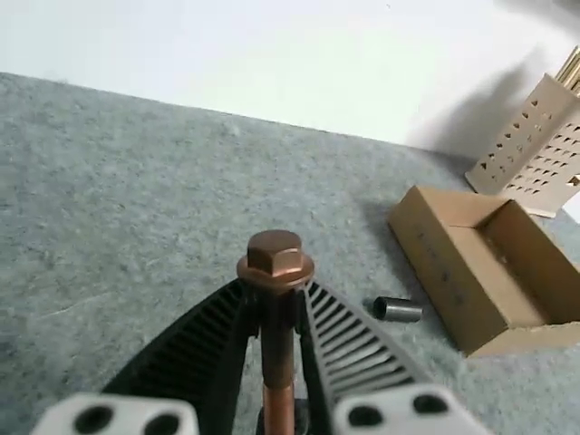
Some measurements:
What's the z-distance of the perforated cream holder located at (540, 150) from the camera? Reply in plain English.
Answer: Close to 50 cm.
Which of these two is further from the camera: the spot at (236, 191), the copper bolt located at (275, 298)? Reply in plain English.
Answer: The spot at (236, 191), I'd say.
Between the spot at (44, 54) and the spot at (400, 73), how much farther out is the latter? Reply in plain English.
Answer: By about 13 cm.
Looking at this photo, what's the depth of the spot at (34, 62)? Reply in plain English.
Answer: It's about 36 cm away.
Between the spot at (221, 244) and the spot at (332, 112), which is nearer the lens? Reply in plain English.
Answer: The spot at (221, 244).
Can you tell how far the spot at (357, 33) is from the camera? Reply in plain English.
Answer: It's 44 cm away.
